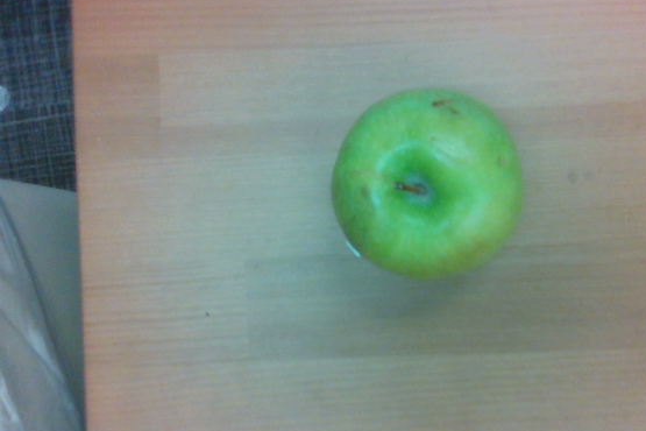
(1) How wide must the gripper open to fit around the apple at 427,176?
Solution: Something like 68 millimetres.
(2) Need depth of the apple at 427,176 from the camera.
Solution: It's 244 millimetres away.
